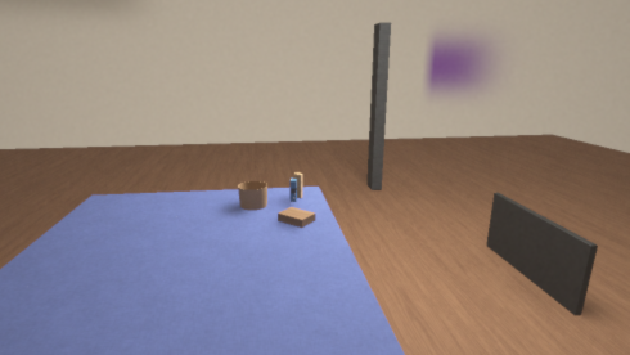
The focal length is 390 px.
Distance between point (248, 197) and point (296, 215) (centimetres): 15.6 cm
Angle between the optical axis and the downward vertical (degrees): 74 deg
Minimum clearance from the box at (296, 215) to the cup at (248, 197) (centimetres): 8.7 cm
